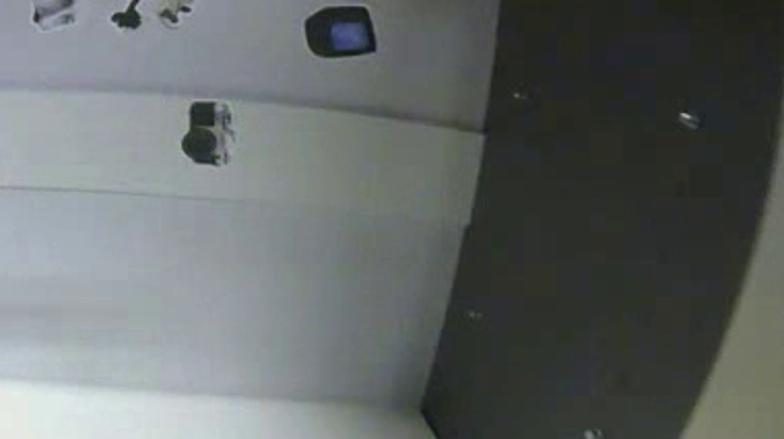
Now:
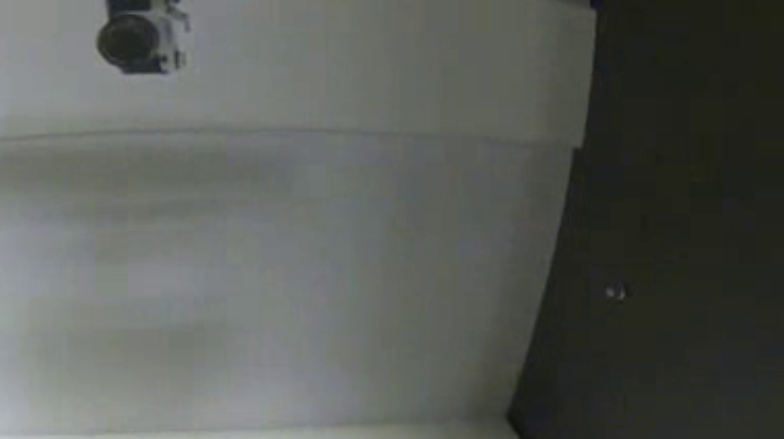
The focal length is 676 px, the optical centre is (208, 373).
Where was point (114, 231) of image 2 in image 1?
[175, 257]
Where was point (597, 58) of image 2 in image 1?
[483, 168]
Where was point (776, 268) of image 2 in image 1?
[549, 286]
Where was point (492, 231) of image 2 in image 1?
[408, 276]
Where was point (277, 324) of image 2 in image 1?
[268, 325]
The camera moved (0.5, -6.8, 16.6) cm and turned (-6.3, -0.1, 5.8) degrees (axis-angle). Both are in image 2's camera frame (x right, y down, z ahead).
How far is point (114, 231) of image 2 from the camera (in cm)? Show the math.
In image 1: (175, 257)
Lens distortion: too large to triangulate
Estimated depth ≈ 26.2 cm
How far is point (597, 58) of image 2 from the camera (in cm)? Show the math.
In image 1: (483, 168)
Lens distortion: too large to triangulate
Estimated depth ≈ 20.9 cm
